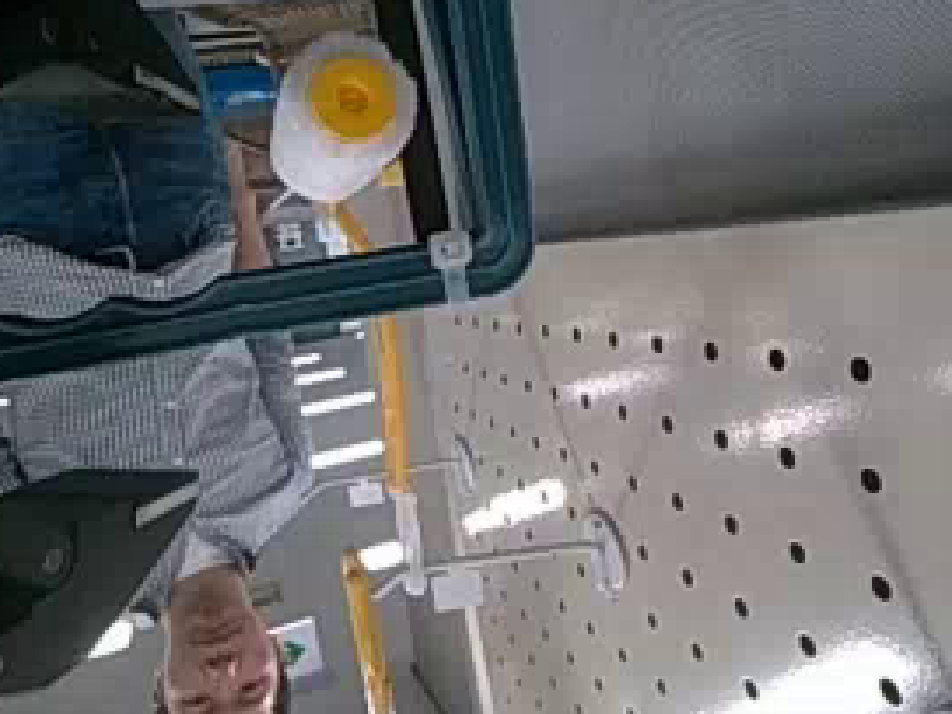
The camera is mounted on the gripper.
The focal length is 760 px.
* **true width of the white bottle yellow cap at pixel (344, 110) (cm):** 4.1
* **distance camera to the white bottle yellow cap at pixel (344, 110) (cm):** 24.3
